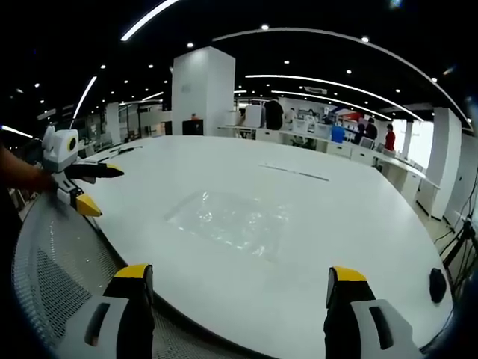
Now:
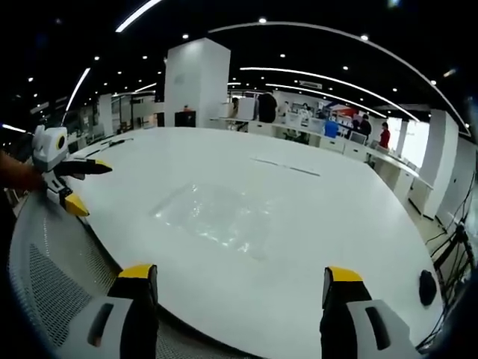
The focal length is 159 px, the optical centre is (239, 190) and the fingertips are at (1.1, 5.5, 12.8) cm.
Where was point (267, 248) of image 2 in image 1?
[280, 251]
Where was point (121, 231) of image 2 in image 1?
[132, 236]
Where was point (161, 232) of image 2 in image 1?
[174, 236]
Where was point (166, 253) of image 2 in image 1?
[179, 257]
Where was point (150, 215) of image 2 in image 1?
[162, 220]
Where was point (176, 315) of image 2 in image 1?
[189, 317]
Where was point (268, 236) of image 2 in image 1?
[280, 239]
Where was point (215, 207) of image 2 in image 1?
[228, 212]
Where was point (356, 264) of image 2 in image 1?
[363, 265]
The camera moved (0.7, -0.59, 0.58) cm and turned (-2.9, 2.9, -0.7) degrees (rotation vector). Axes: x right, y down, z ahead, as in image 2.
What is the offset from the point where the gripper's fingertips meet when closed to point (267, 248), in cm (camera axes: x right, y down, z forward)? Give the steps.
In image 1: (280, 251)
Lens distortion: small
Without the rotation = (280, 251) rotated by (2.9, -2.9, 0.7) degrees = (270, 242)
Parallax in y = 242 - 248 = -6 px, too small to triangulate
Depth by eye ≈ 24.8 cm
Right of the camera ≈ 4.6 cm
Down from the camera ≈ 9.6 cm
From the fingertips = (right, down, depth) - fingertips = (4.6, 9.6, 24.8) - (1.1, 5.5, 12.8) = (3.5, 4.1, 12.0) cm
If I closed now, would that point be between the fingertips? no
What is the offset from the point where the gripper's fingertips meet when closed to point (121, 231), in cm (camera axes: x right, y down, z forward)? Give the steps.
In image 1: (132, 236)
Lens distortion: too large to triangulate
Depth by eye ≈ 23.7 cm
Right of the camera ≈ -22.8 cm
Down from the camera ≈ 7.8 cm
From the fingertips = (right, down, depth) - fingertips = (-22.8, 7.8, 23.7) - (1.1, 5.5, 12.8) = (-23.9, 2.3, 10.9) cm
If I closed now, would that point be between the fingertips? no
